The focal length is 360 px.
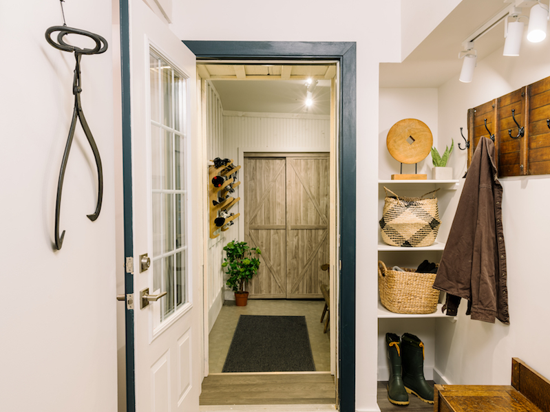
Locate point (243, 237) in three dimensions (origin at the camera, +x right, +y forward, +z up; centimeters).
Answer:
(-42, 490, -43)

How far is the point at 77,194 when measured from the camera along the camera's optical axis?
115 cm

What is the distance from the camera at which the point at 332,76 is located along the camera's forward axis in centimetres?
238

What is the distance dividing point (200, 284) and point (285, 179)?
2580 mm

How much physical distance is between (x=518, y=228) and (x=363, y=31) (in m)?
1.36

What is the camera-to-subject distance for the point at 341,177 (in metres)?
2.01

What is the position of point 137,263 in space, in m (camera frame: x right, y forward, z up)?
(-0.53, 1.43, -0.22)

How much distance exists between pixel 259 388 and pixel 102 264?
1.66 m

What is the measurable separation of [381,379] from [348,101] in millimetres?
1951

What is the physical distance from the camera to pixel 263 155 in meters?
4.89

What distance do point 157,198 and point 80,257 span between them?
52cm

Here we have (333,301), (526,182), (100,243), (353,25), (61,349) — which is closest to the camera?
(61,349)

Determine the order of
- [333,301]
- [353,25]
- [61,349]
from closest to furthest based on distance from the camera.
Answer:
[61,349], [353,25], [333,301]

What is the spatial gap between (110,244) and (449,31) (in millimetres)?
1760

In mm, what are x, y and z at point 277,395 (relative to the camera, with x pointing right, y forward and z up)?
(18, 2377, -1257)

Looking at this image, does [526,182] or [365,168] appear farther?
[365,168]

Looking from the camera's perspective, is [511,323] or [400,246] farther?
[400,246]

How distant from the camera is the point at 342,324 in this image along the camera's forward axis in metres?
2.02

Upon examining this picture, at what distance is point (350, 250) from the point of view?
2015mm

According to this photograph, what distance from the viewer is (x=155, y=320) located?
157cm

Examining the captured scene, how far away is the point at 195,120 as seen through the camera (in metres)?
2.10

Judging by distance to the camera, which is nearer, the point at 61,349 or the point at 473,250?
the point at 61,349

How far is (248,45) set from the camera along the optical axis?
6.65 ft
